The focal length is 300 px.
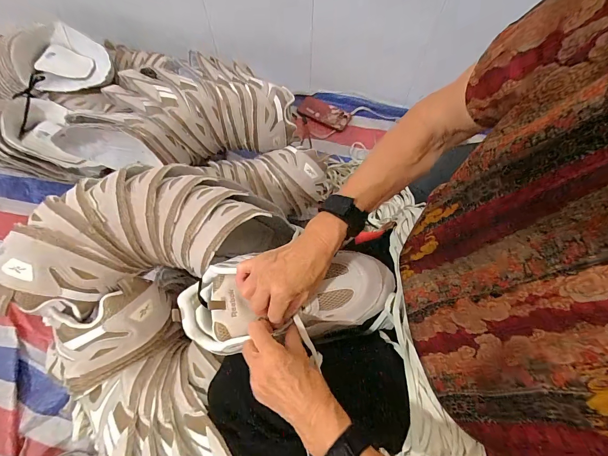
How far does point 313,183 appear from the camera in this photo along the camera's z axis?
67.6 cm

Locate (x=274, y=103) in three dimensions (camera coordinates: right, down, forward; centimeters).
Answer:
(-5.9, -24.4, 59.8)

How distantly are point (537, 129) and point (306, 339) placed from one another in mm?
303

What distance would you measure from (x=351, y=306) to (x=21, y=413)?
72.5cm

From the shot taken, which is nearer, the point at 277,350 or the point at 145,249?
the point at 277,350

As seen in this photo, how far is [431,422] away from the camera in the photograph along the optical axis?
0.335 meters

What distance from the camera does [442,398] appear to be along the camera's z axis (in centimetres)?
31.0

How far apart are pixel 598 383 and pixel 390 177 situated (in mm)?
237

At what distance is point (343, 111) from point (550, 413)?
2.849 feet

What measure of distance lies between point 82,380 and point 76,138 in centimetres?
49.7

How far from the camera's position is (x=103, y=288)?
39.7 centimetres

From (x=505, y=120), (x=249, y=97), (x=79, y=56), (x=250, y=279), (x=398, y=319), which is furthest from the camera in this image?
(x=79, y=56)

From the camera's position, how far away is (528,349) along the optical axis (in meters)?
0.220

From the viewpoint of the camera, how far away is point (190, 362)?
1.465 ft

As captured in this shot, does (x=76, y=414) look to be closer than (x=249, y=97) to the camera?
Yes

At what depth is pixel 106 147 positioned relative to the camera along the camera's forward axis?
0.675 meters

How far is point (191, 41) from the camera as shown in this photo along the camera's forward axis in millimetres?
1017

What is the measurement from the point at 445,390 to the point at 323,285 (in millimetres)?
166

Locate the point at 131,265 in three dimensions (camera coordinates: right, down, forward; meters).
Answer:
(-0.242, 0.053, 0.428)

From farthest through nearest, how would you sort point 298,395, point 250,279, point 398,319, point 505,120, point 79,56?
point 79,56
point 398,319
point 250,279
point 298,395
point 505,120

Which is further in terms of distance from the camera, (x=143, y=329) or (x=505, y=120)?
(x=143, y=329)

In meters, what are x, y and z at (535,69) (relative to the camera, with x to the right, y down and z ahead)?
(0.167, -0.114, 0.219)

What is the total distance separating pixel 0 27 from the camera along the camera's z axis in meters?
1.064
